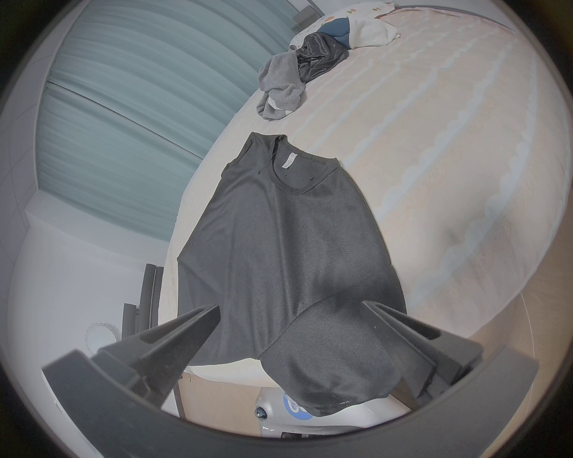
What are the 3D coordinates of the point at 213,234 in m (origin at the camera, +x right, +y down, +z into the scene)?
(-0.184, 0.014, 0.370)

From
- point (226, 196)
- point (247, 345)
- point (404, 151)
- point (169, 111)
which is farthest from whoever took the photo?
point (169, 111)

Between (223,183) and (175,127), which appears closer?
(223,183)

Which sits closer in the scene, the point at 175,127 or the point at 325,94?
the point at 325,94

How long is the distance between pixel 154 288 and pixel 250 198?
2.34 m

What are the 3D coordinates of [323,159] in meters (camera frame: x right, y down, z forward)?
(0.052, -0.096, 0.201)

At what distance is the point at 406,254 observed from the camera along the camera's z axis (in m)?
0.11

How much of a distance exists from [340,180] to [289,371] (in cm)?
22.1

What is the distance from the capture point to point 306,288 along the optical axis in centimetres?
15.2

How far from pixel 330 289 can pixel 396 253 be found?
66mm

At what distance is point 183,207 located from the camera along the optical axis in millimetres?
1012

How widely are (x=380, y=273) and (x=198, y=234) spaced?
51.1 cm

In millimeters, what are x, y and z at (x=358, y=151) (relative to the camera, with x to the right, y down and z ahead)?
(91, -97, 171)

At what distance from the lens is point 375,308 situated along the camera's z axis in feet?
0.25

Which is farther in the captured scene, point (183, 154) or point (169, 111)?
point (183, 154)

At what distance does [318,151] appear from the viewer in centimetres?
21.7

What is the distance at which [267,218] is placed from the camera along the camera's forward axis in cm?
23.9

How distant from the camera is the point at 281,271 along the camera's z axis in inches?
7.35

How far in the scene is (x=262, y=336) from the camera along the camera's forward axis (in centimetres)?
16.8

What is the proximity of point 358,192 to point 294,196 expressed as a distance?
92mm

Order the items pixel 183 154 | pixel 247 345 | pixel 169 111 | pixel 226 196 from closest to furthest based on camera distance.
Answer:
pixel 247 345
pixel 226 196
pixel 169 111
pixel 183 154

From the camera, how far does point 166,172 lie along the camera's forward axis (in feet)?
4.61

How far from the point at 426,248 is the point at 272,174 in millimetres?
246
